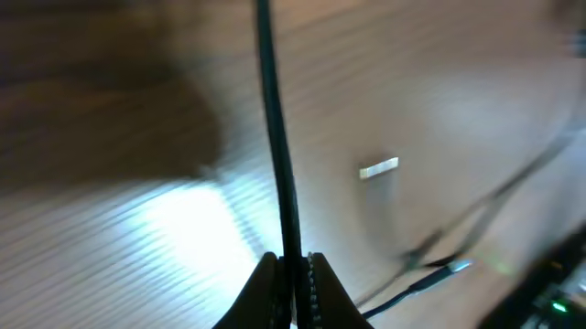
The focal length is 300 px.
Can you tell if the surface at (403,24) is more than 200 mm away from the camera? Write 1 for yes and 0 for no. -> 0
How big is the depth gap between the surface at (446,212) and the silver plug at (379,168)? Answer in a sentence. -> The camera's distance to the surface at (446,212) is greater than its distance to the silver plug at (379,168) by 55 mm.
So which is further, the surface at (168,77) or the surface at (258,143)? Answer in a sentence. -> Ranking the surface at (168,77) and the surface at (258,143) by depth, the farther comes out as the surface at (258,143).
